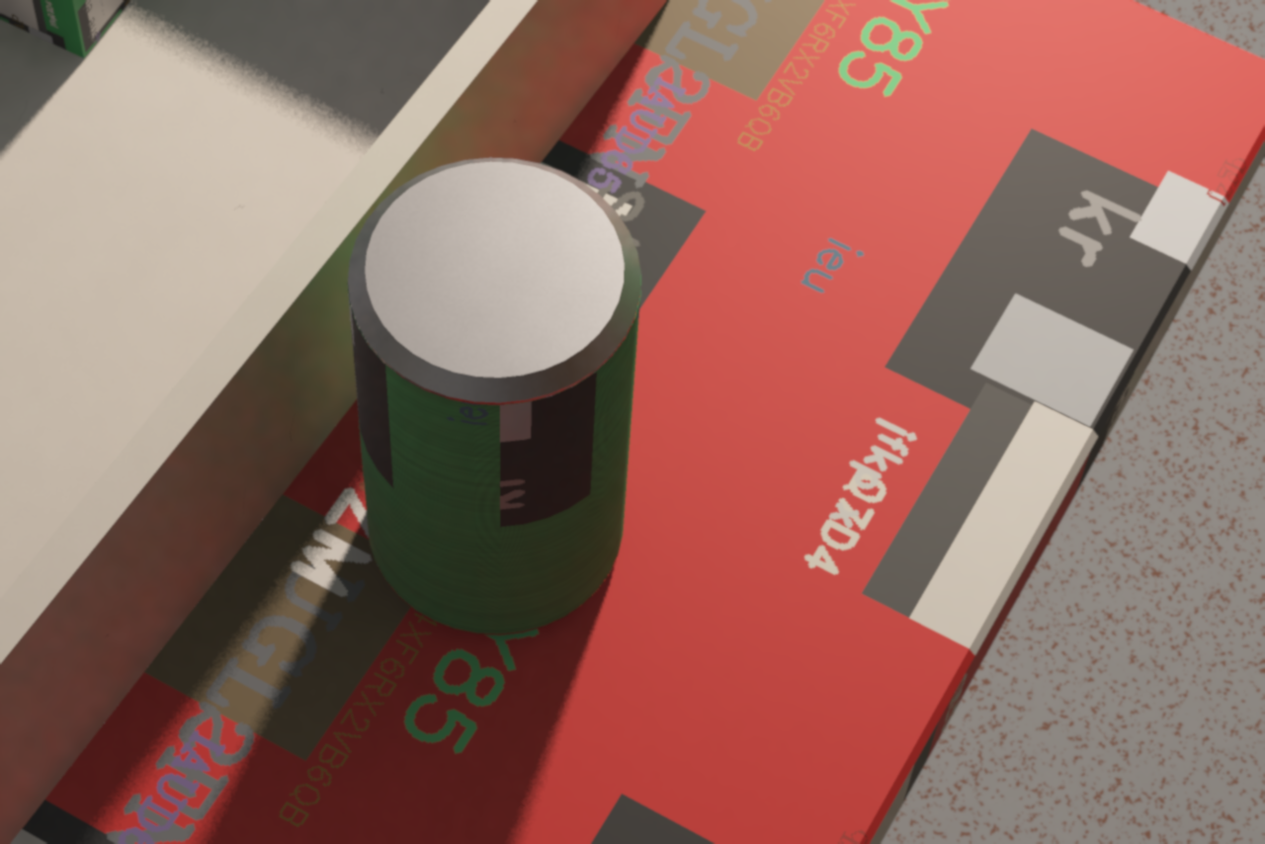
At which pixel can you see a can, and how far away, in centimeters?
(494, 390), 64.0 centimeters

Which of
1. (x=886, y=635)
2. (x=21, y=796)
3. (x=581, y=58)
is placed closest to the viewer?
(x=21, y=796)

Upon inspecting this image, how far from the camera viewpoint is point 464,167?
668mm

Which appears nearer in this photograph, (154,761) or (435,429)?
(435,429)

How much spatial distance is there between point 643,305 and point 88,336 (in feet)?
0.490

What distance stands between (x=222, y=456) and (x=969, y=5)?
27.6cm

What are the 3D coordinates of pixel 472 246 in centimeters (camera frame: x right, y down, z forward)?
(-3.6, -3.9, 65.7)

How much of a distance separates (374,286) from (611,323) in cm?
5.3

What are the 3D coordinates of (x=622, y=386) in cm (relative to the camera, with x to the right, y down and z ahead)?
(-0.2, -0.8, 66.9)

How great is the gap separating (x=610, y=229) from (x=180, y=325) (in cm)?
17.0

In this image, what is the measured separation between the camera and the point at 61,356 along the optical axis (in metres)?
0.777

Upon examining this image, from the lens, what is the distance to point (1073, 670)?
59.84 inches

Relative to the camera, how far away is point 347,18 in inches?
33.02

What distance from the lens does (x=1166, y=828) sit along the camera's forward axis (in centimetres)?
147.7

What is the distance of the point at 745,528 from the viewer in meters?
0.762

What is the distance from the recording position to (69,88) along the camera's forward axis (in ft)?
2.697

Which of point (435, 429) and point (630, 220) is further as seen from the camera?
point (630, 220)

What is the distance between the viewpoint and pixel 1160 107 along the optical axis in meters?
0.837
